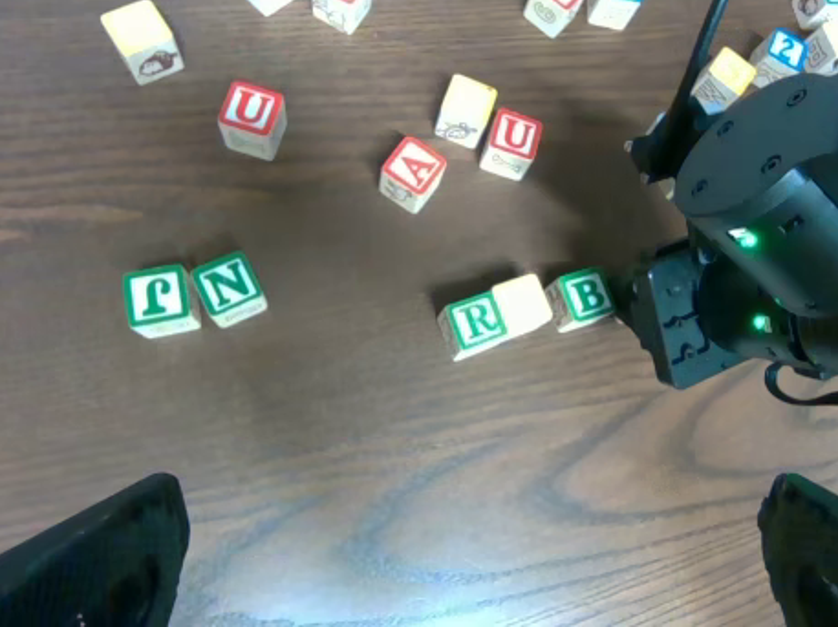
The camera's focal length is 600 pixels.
Input: Which way should the gripper drift, right or left, to bump into the green cube at (227, 286)?
Output: left
Input: Suppose the picture is reflected across a vertical line. Would the green cube at (227, 286) then sit to the left or right of the pale block at (471, 97)?
Output: right
Input: If the gripper ignored the item closer to the image's bottom edge, which of the green cube at (227, 286) or the pale block at (471, 97) would it pick?
Output: the pale block
Input: Seen through the back of a slide of this image, which side holds the yellow block at (138, 26), left or right?
Output: right
Input: If the yellow block at (138, 26) and the pale block at (471, 97) were swept leftward together in the camera's view, which of the pale block at (471, 97) or the yellow block at (138, 26) would be at the back, liable to be bumped from behind?
Output: the pale block
